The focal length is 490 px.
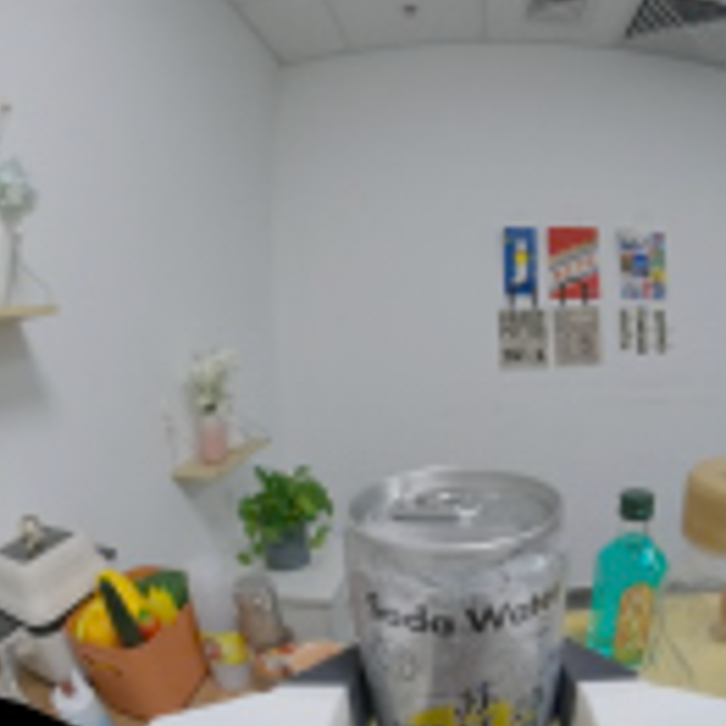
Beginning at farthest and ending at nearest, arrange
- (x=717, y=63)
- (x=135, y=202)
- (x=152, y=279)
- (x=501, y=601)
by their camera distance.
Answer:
(x=717, y=63), (x=152, y=279), (x=135, y=202), (x=501, y=601)

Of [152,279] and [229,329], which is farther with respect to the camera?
[229,329]

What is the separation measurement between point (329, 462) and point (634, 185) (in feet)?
5.76

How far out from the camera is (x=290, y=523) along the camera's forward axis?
1.29m

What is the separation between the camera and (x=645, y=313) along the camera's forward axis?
171.1 cm

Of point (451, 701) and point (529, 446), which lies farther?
point (529, 446)

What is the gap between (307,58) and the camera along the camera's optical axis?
6.306ft

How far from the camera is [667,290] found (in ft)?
5.52

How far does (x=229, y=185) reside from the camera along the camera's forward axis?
164.3 cm

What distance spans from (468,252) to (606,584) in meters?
1.77

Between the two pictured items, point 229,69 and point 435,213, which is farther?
point 435,213

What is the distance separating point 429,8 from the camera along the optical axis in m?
1.54

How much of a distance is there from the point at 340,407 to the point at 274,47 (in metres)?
1.66

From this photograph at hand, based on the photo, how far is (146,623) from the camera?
0.53 m

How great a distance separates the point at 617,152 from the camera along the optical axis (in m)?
1.69

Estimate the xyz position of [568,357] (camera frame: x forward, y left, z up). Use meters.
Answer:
(1.800, -0.805, 0.032)

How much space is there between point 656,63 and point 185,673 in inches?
103.86

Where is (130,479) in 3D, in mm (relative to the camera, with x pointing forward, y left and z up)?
(1089, 594, -271)

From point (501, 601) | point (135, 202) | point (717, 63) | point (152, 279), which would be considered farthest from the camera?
point (717, 63)

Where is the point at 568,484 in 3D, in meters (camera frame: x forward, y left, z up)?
(1.840, -0.843, -0.505)

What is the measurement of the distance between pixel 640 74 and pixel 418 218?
4.098ft

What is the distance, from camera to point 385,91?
1886 millimetres

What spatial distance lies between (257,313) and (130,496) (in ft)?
3.22
